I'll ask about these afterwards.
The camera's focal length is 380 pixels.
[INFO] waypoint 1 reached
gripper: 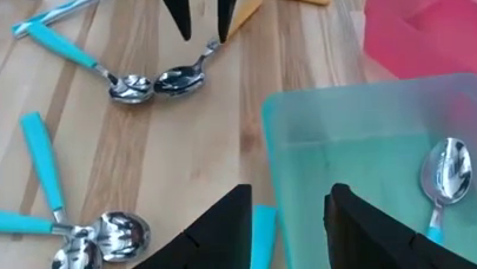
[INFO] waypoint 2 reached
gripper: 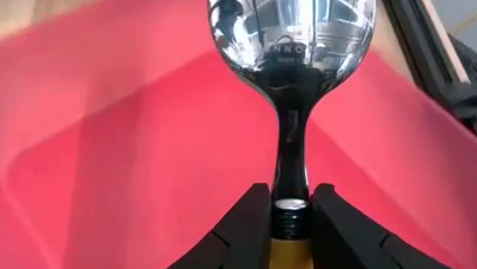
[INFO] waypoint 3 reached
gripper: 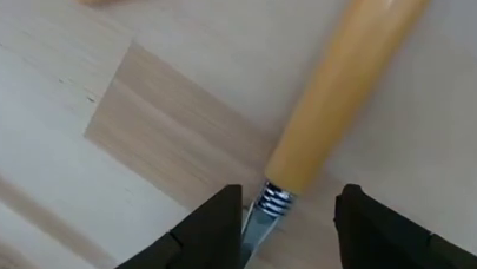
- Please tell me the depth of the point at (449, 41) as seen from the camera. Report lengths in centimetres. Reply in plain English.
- The camera is 10 cm from the point at (449, 41).
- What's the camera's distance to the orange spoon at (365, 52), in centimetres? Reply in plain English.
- Close to 10 cm.
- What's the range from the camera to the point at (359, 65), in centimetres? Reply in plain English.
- Approximately 10 cm.
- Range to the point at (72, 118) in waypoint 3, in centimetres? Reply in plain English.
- It's 13 cm away.
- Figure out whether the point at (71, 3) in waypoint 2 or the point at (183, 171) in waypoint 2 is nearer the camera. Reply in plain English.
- The point at (183, 171) in waypoint 2 is in front.
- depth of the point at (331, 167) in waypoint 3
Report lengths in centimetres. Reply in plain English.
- 12 cm from the camera.
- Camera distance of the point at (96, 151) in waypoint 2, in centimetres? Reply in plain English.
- Estimated at 22 cm.
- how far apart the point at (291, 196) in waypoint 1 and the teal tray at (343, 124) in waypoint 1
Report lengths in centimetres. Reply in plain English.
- They're about 8 cm apart.
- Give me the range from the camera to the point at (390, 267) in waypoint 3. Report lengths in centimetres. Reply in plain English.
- Approximately 7 cm.
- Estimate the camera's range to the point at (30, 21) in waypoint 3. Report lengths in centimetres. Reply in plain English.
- That's 13 cm.
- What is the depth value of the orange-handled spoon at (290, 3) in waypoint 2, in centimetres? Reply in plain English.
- 9 cm or so.
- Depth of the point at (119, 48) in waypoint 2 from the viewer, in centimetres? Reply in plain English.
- Close to 22 cm.
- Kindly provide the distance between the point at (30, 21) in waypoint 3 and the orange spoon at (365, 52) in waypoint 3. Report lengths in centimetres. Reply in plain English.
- About 11 cm.
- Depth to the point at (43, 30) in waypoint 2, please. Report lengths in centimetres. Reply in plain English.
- I'd estimate 19 cm.
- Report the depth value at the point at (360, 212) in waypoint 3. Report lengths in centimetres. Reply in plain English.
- About 8 cm from the camera.
